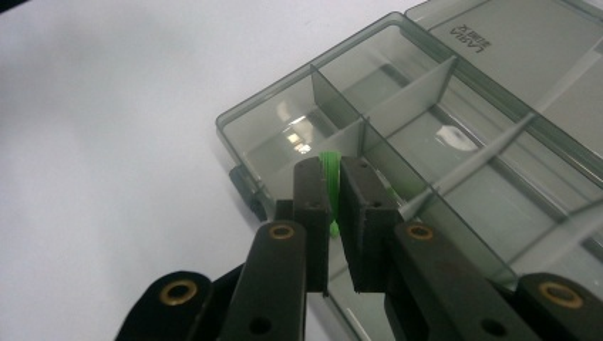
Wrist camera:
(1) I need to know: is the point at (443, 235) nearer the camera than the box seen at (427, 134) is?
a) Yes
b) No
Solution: a) Yes
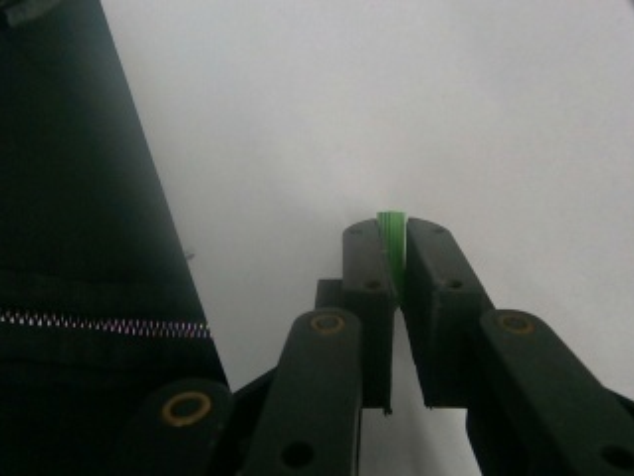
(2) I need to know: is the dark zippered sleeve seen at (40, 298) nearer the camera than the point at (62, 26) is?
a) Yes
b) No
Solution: a) Yes
